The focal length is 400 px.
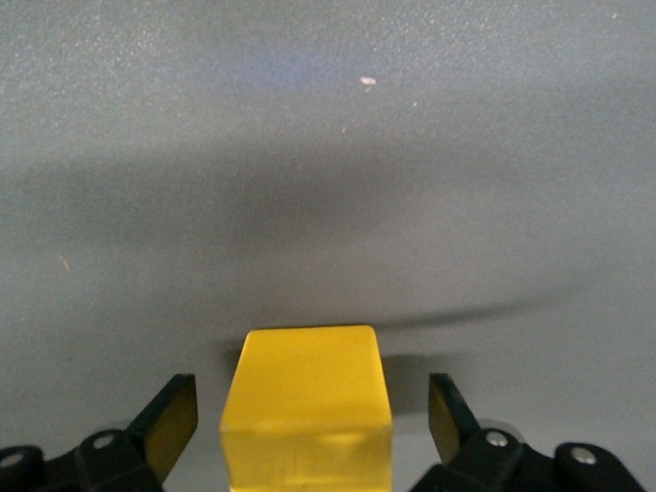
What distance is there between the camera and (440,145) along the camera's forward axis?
0.430 feet

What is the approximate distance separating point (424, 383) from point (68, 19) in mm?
177

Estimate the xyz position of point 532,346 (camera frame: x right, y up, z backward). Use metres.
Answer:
(0.082, -0.040, -0.159)

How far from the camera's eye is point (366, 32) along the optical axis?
11.9 centimetres

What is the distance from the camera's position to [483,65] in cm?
12.3

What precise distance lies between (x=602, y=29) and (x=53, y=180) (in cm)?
18.2

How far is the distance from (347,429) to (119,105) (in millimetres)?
121

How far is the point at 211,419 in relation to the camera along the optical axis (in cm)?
16.8

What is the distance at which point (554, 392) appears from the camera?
167mm

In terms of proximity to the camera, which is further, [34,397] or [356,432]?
[34,397]

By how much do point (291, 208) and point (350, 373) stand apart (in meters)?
0.058

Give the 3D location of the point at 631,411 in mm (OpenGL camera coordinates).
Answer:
(132, -72, -172)

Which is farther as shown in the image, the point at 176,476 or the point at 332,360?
the point at 176,476

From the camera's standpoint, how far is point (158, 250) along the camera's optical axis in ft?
0.464

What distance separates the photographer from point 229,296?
0.148m

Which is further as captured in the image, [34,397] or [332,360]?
[34,397]

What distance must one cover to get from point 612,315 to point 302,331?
0.122 meters

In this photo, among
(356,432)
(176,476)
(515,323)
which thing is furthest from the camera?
(176,476)

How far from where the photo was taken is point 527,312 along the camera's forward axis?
0.504 feet

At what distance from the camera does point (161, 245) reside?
0.462 feet

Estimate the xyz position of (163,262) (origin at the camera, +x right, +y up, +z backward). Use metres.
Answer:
(-0.060, -0.006, -0.143)

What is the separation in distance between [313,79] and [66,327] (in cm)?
13.0

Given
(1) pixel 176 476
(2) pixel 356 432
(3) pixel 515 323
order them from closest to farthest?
(2) pixel 356 432, (3) pixel 515 323, (1) pixel 176 476
